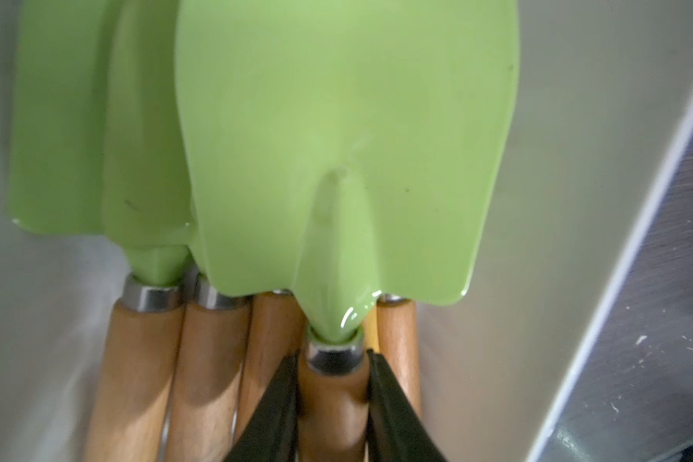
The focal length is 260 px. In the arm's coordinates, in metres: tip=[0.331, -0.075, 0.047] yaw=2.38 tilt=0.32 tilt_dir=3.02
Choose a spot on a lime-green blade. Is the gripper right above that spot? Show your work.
Lime-green blade: pixel (345, 105)
Going straight down, the gripper lands at: (327, 370)
Gap right in the picture ≈ -0.002 m
Gap up in the picture ≈ 0.081 m
Picture right, in the arm's axes = (cos(yaw), sin(yaw)) = (cos(2.38), sin(2.38)) = (-0.724, 0.690)
Picture up, in the arm's axes = (-sin(yaw), cos(yaw)) = (-0.690, -0.724)
Move = gap right * picture right + gap up * picture up = -0.002 * (-0.724, 0.690) + 0.081 * (-0.690, -0.724) = (-0.054, -0.060) m
New position = tip + move = (0.331, -0.075) + (-0.054, -0.060) = (0.277, -0.135) m
Distance to move = sqrt((-0.054)^2 + (-0.060)^2) = 0.081 m
Lined up (within 0.02 m)? 0.081 >= 0.02, so no
